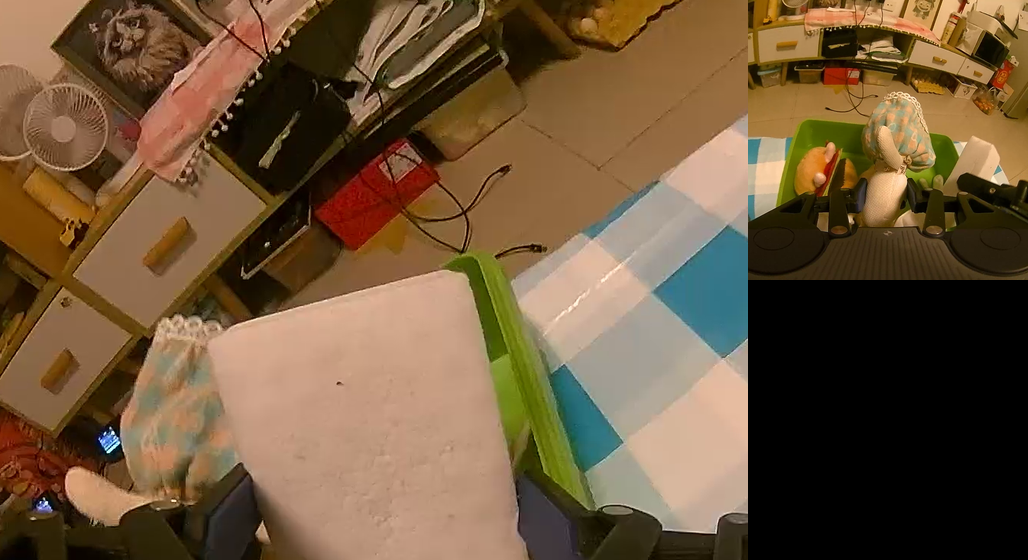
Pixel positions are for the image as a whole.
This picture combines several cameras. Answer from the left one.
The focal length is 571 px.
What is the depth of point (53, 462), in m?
1.29
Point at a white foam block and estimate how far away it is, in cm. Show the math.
Pixel: (375, 451)
Endpoints: (259, 495), (504, 433)
Size in pixels = √((504 - 259)² + (495 - 433)²) = 253 px
Real size ≈ 5.9 cm
Depth = focal length · real size / size in pixels = 571 · 5.9 / 253 = 13.3 cm
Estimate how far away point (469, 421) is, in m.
0.13
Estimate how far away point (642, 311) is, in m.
0.25
